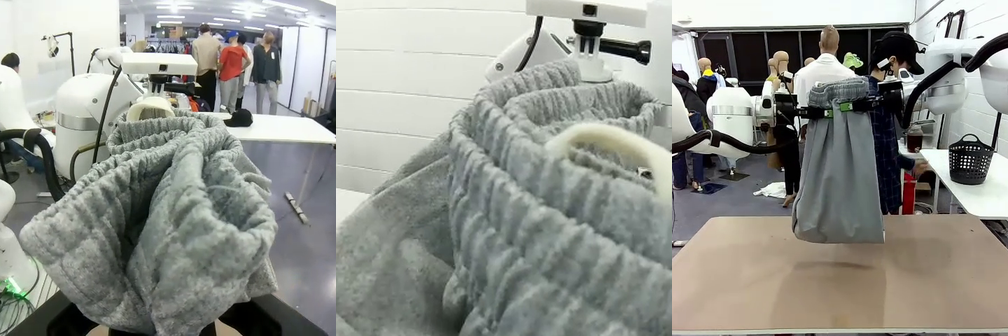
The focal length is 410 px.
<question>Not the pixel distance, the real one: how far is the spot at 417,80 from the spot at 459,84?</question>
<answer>~0.18 m.</answer>
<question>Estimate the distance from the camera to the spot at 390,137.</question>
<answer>~1.73 m.</answer>
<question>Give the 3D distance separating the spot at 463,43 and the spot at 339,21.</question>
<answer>~0.59 m.</answer>
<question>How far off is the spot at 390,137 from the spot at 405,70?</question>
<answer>~0.30 m.</answer>
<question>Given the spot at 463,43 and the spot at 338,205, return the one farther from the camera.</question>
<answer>The spot at 463,43.</answer>
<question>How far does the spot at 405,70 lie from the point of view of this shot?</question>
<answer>~1.66 m.</answer>
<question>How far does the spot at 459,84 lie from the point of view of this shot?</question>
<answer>~1.64 m.</answer>
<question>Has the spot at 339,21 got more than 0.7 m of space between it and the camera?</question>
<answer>Yes.</answer>
